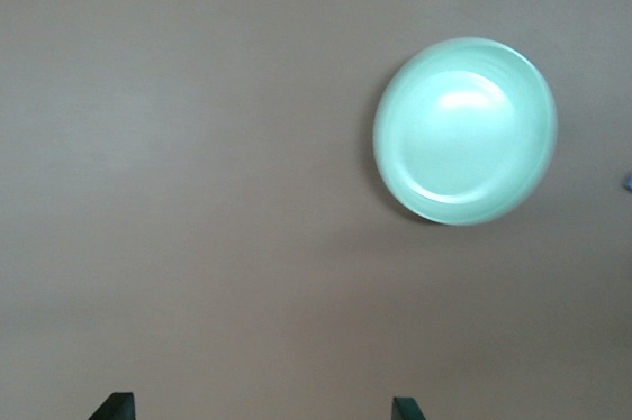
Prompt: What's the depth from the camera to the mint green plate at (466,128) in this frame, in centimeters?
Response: 50.5

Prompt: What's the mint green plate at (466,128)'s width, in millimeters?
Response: 206

